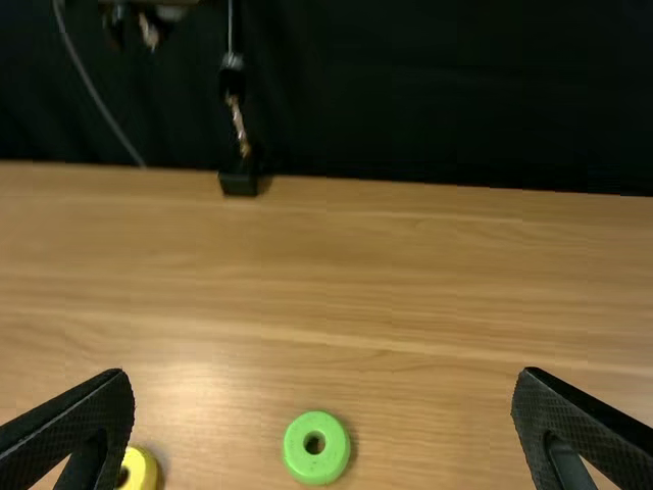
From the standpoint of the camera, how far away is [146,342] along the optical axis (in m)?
0.392

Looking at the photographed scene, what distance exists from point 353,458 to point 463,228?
0.279 meters

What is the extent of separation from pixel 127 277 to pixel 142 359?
0.368ft

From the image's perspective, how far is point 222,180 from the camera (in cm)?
50.9

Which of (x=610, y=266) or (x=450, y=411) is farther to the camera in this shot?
(x=610, y=266)

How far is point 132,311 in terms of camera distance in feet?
1.366

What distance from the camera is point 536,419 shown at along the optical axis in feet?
0.277

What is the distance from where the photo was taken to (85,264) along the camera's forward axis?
46.5 cm

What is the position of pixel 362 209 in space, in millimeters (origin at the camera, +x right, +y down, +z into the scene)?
(53, -46, 491)

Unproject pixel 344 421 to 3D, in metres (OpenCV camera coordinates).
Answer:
(0.020, 0.145, 0.329)

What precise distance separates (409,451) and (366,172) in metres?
0.448

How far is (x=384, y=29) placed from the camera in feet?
1.607

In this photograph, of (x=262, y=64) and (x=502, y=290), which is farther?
(x=262, y=64)

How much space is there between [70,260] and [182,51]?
0.314 meters

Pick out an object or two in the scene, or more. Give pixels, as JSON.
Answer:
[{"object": "light green ring", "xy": [317, 448]}]

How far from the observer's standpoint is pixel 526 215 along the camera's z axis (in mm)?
466

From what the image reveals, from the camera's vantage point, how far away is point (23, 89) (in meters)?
0.627

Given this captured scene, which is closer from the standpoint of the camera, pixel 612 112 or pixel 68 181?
pixel 612 112
